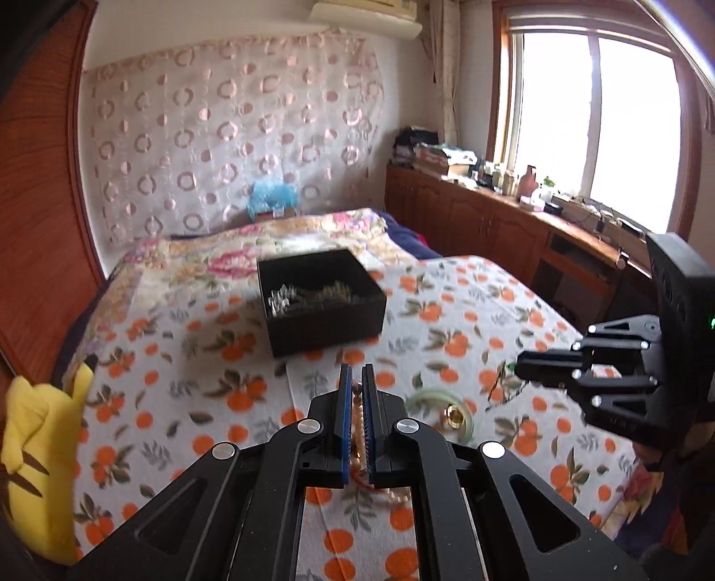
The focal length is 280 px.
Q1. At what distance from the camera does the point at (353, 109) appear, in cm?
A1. Roughly 172.7 centimetres

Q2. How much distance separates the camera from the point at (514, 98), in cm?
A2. Roughly 134.6 centimetres

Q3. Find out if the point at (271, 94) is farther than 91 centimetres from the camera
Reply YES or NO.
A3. YES

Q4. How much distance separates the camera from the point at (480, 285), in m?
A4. Roughly 0.430 metres

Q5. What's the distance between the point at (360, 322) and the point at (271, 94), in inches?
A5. Roughly 78.6 inches

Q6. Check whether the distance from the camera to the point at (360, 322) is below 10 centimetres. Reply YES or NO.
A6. NO

